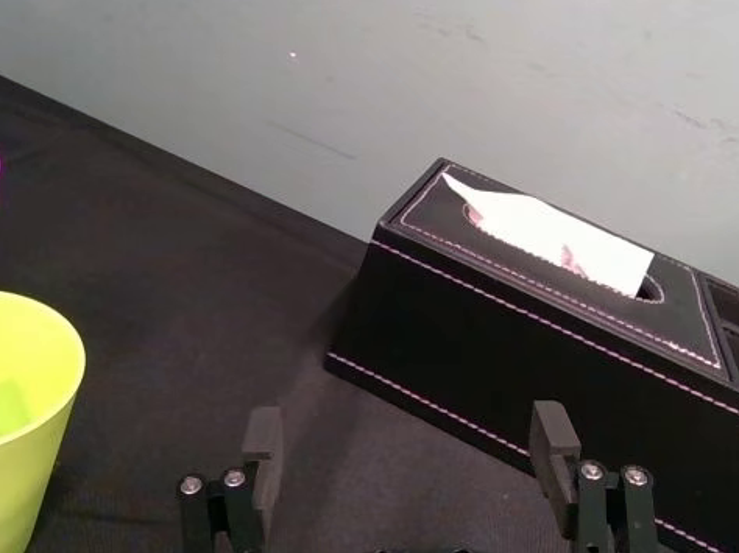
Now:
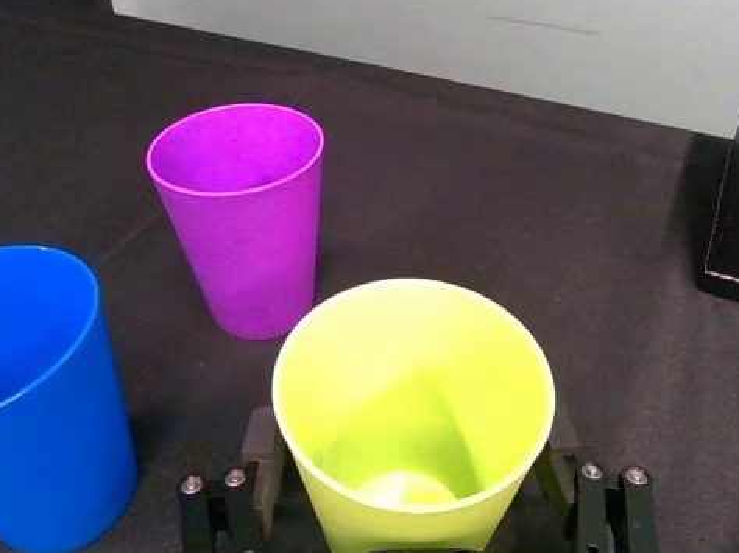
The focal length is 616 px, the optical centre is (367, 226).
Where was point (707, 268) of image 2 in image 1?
[328, 350]
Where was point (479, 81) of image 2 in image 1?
[251, 176]
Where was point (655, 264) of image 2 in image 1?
[299, 343]
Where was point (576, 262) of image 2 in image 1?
[234, 331]
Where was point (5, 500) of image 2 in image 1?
out of view
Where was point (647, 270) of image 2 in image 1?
[290, 347]
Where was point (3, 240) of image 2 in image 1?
out of view
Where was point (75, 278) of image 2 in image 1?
out of view
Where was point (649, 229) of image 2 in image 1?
[307, 316]
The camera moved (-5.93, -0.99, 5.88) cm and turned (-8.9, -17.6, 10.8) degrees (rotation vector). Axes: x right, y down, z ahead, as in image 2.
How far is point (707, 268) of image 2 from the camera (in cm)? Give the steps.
Match in image 1: (328, 350)
Lens distortion: small
Without the rotation = (328, 350) rotated by (8.9, 17.6, -10.8) degrees = (534, 242)
Disparity in x = 534 - 707 = -173 px
Pixels from centre = 534 - 367 = 167 px
Depth = (focal length * move right - pixels from centre * move ahead) / disparity = (616 * (-5.93) - 167 * 5.88) / (-173) = (-3652.88 - 981.96) / (-173) = -4634.84 / (-173) = 26.8 cm
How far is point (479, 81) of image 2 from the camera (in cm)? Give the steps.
Match in image 1: (251, 176)
Lens distortion: small
Without the rotation = (251, 176) rotated by (8.9, 17.6, -10.8) degrees = (424, 84)
Disparity in x = 424 - 479 = -55 px
Pixels from centre = 424 - 367 = 57 px
Depth = (focal length * move right - pixels from centre * move ahead) / disparity = (616 * (-5.93) - 57 * 5.88) / (-55) = (-3652.88 - 335.16) / (-55) = -3988.04 / (-55) = 72.5 cm
